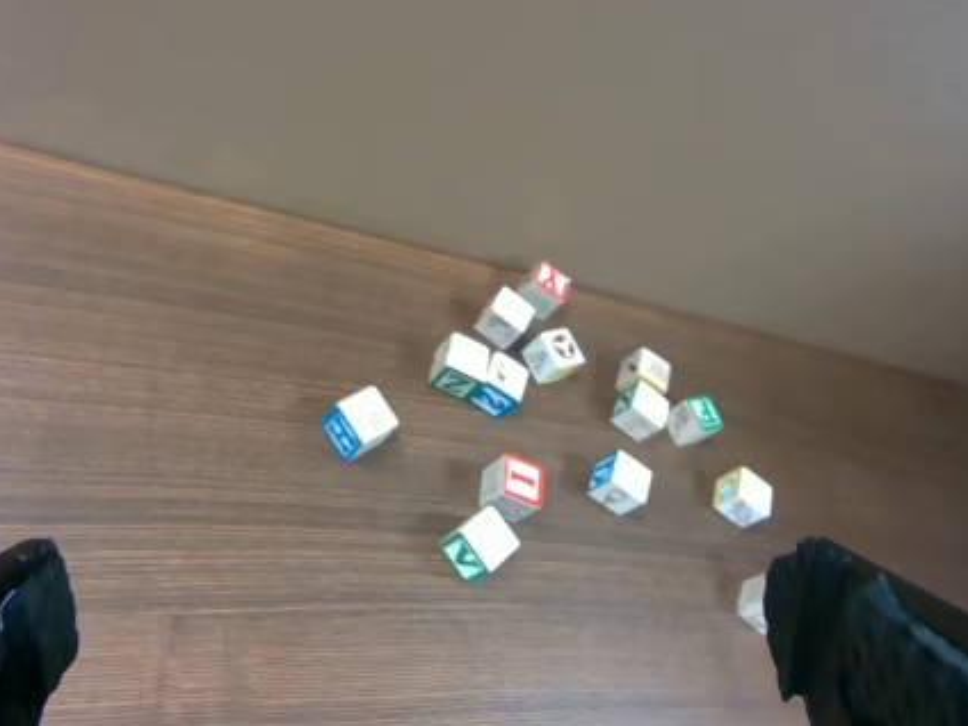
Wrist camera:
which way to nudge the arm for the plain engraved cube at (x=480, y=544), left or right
right
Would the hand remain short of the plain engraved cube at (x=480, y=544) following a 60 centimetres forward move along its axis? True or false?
false
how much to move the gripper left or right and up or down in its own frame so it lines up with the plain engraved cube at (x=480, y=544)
2.7 centimetres right, 24.1 centimetres down
